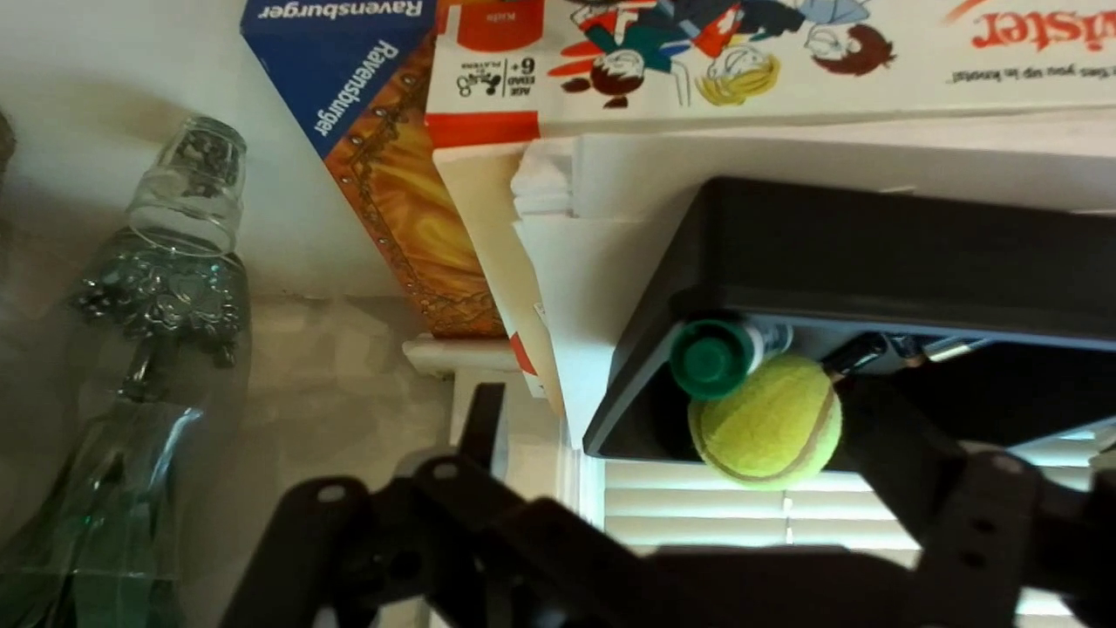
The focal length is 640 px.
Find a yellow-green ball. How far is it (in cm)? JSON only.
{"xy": [765, 433], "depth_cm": 25.9}
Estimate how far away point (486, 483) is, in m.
0.112
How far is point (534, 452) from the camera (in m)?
0.447
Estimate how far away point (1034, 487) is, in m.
0.110
